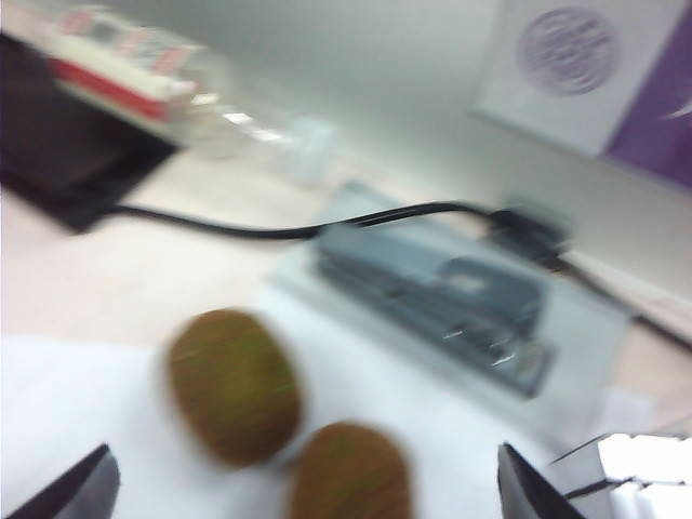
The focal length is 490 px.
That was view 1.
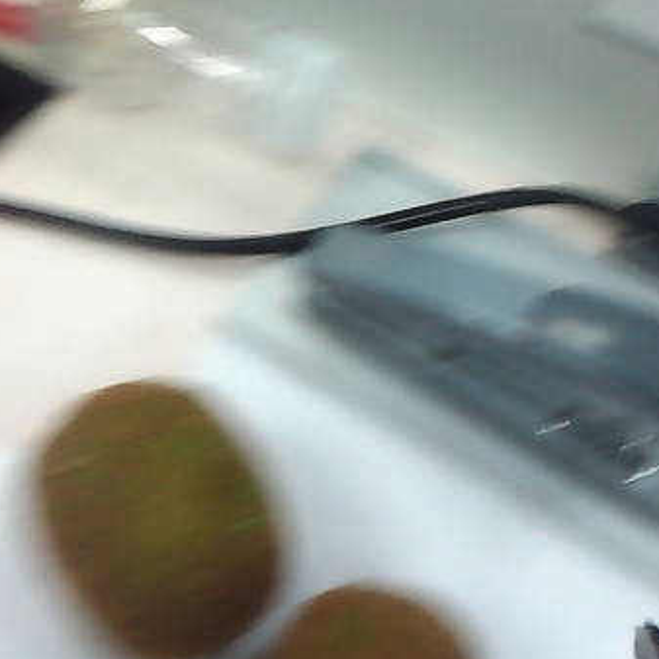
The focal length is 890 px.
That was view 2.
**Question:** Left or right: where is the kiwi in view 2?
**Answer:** left

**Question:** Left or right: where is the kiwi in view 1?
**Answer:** left

